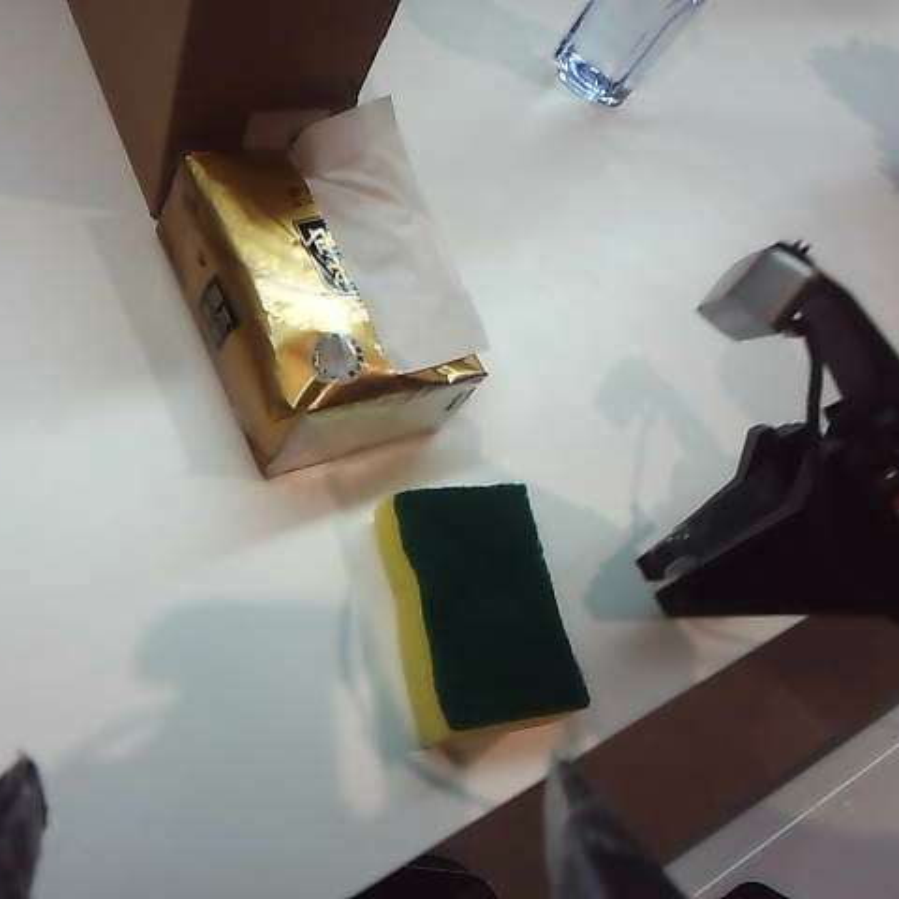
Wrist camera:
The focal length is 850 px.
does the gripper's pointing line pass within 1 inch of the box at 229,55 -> no
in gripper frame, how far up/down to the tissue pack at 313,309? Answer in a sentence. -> The gripper's vertical error to the tissue pack at 313,309, expressed in its own frame, is 1.5 inches down.
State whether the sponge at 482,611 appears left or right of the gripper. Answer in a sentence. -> Measured against the claw, the sponge at 482,611 lies right.
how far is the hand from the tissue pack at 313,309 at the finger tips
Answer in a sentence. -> Distance from the claw tips to the tissue pack at 313,309 is estimated at 10.8 inches.
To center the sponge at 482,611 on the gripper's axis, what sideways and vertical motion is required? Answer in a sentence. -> To line the gripper up with the sponge at 482,611 in its own frame, it should move 2.1 inches right and 6.1 inches down.
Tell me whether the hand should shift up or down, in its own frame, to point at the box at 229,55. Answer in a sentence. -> To aim directly at the box at 229,55, the end effector must shift, in its own frame, up.
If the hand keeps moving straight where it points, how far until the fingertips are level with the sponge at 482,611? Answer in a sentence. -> Along the tool axis, the sponge at 482,611 sits beyond the tool tip by 8.6 inches.
